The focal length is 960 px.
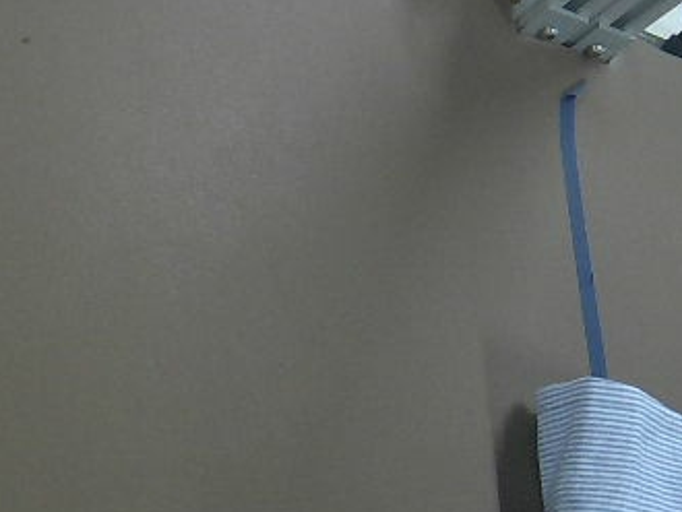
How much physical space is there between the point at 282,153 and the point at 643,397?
0.598 ft

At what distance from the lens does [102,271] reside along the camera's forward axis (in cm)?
34.2

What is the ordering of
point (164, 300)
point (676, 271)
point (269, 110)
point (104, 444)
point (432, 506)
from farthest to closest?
point (676, 271) > point (269, 110) > point (432, 506) > point (164, 300) > point (104, 444)

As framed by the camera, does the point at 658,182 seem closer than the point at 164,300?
No

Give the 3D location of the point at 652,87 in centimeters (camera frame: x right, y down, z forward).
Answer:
(17.2, -9.3, 57.1)

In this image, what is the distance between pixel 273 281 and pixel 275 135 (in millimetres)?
69

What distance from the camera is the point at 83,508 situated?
305mm

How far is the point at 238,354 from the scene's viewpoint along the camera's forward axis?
360 mm

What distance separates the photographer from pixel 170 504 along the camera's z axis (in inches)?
12.66

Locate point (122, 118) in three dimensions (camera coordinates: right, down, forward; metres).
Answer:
(-0.085, -0.054, 0.373)

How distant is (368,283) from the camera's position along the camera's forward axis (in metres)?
0.407

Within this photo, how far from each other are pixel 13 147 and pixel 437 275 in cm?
18.9

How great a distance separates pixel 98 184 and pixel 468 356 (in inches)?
6.86

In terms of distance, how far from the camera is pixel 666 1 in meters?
0.507

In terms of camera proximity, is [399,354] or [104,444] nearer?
[104,444]

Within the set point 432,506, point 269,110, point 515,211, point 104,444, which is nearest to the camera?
point 104,444

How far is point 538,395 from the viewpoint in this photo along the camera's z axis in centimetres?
42.0

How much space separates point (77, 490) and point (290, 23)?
23.6 centimetres

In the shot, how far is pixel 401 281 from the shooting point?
1.370 ft

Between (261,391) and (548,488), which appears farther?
(548,488)

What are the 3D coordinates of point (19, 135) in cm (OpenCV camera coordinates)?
(-11.8, -4.5, 34.6)

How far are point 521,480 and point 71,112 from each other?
0.238 meters

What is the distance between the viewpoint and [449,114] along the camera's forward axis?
18.65 inches
